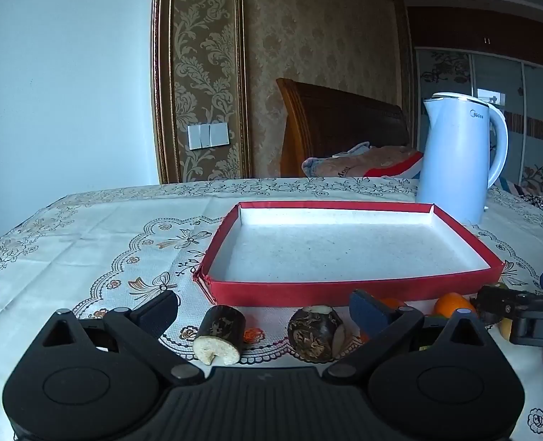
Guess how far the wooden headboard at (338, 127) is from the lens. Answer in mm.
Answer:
The camera is separated from the wooden headboard at (338, 127) by 1473 mm.
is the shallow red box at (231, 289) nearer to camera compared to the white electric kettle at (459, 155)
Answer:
yes
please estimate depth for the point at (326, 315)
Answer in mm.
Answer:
Measured from the camera, the point at (326, 315) is 169 mm away.
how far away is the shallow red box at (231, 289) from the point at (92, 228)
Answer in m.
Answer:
The point at (92, 228) and the shallow red box at (231, 289) sit about 0.347 m from each other.
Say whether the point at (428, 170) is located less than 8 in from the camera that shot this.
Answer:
no
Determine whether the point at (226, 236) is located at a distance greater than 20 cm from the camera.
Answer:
yes
